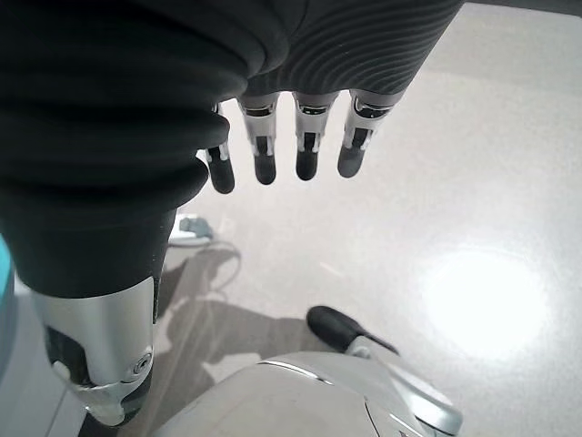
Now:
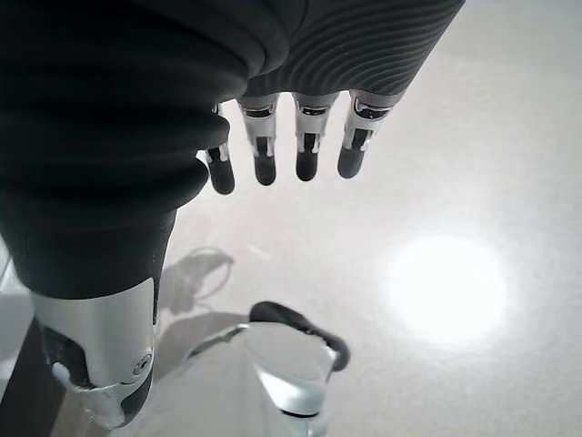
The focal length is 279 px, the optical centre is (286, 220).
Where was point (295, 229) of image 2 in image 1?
[353, 240]
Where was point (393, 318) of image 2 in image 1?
[444, 332]
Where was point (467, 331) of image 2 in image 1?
[517, 352]
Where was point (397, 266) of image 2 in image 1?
[452, 284]
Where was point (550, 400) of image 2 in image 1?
out of view
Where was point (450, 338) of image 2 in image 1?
[499, 356]
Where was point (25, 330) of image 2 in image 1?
hidden
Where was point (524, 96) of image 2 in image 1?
out of view
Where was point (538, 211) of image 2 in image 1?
out of view
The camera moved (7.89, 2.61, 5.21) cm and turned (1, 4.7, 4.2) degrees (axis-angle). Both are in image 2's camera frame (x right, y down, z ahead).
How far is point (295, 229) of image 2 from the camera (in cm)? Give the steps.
Match in image 1: (353, 240)
Lens distortion: small
Without the rotation = (353, 240) rotated by (-1, -4.7, -4.2) degrees = (331, 240)
Shift in x = 331 − 295 = 36 px
Pixels from centre = 331 − 286 = 45 px
Depth = (focal length × move right − pixels from centre × move ahead) ÷ shift = (279 × 7.89 − 45 × 5.21) ÷ 36 = (2201.31 − 234.45) ÷ 36 = 1966.86 ÷ 36 = 54.6 cm
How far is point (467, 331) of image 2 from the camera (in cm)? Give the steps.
Match in image 1: (517, 352)
Lens distortion: small
Without the rotation = (517, 352) rotated by (-1, -4.7, -4.2) degrees = (491, 334)
Shift in x = 491 − 467 = 24 px
Pixels from centre = 491 − 286 = 205 px
Depth = (focal length × move right − pixels from centre × move ahead) ÷ shift = (279 × 7.89 − 205 × 5.21) ÷ 24 = (2201.31 − 1068.05) ÷ 24 = 1133.26 ÷ 24 = 47.2 cm
